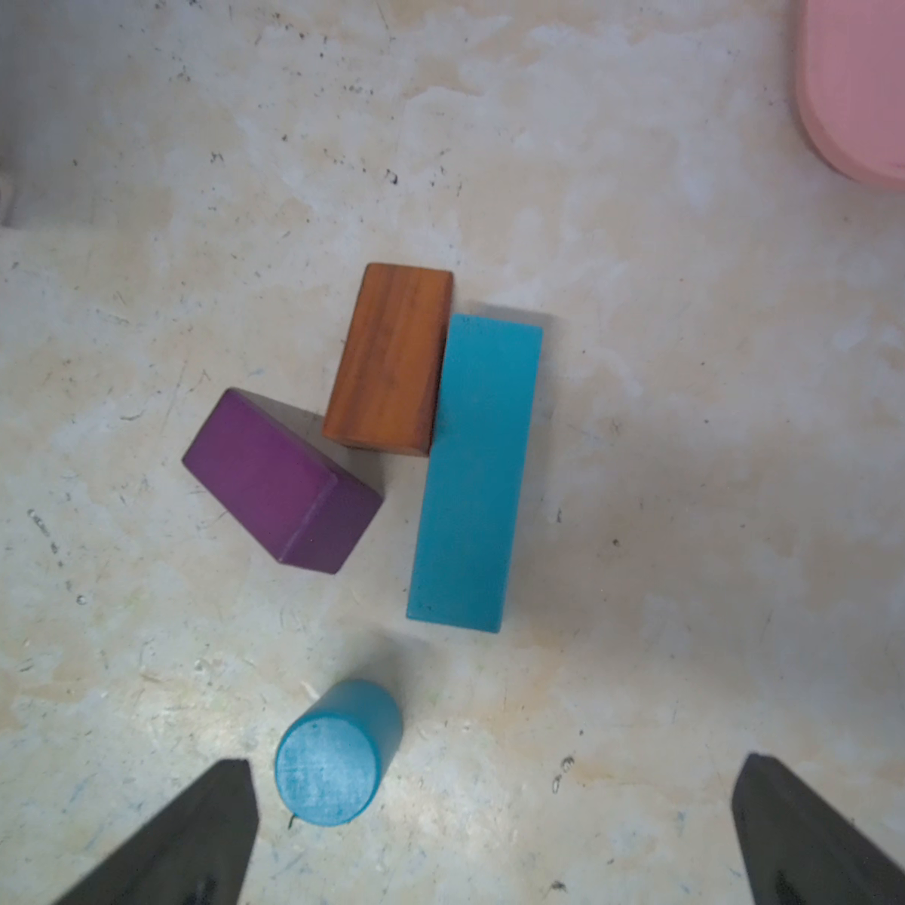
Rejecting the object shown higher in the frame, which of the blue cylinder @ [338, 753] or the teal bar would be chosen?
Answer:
The blue cylinder
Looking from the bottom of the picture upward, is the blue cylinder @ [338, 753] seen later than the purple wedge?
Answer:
No
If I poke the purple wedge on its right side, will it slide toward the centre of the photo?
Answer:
No
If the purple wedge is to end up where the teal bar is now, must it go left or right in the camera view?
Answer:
Right
